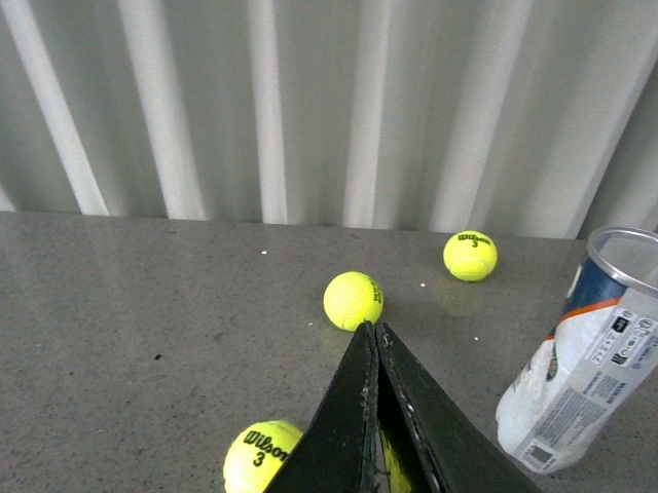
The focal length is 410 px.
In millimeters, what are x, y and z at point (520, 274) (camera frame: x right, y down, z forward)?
(280, 33, 595)

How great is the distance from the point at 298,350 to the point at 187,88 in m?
0.380

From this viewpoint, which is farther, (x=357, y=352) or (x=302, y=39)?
(x=302, y=39)

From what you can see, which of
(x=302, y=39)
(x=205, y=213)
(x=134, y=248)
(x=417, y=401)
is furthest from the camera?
(x=205, y=213)

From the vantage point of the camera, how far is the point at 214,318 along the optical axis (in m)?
0.482

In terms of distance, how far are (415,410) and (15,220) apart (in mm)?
772

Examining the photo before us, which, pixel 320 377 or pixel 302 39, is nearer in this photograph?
pixel 320 377

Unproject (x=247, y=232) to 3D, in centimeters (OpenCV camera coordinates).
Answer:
(-12.8, -3.1, 64.7)

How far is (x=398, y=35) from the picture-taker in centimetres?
50.6

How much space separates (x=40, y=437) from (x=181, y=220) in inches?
15.05

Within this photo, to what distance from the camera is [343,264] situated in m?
0.588

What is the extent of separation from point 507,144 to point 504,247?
0.536ft

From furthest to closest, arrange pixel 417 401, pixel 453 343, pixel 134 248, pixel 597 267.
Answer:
pixel 134 248 → pixel 453 343 → pixel 597 267 → pixel 417 401

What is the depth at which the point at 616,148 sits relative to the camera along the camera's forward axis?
2.000 ft

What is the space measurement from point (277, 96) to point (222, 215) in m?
0.232

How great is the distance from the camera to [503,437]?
360 millimetres

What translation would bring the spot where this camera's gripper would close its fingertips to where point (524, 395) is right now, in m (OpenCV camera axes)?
(0.151, 0.095, 0.230)

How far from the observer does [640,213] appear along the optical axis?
647mm

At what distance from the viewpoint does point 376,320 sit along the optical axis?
486mm

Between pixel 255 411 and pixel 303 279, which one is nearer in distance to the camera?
pixel 255 411

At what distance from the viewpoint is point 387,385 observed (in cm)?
7.8

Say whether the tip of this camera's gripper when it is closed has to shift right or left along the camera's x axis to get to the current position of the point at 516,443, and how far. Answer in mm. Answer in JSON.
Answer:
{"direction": "right", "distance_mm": 150}

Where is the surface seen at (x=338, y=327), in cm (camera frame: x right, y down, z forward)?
(1.1, 8.4, 46.2)

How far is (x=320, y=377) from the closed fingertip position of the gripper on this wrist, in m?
0.336

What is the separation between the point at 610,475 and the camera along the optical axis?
35.3 cm

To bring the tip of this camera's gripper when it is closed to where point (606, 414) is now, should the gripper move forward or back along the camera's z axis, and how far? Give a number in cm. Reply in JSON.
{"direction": "forward", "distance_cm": 17.7}

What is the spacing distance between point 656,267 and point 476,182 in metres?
0.351
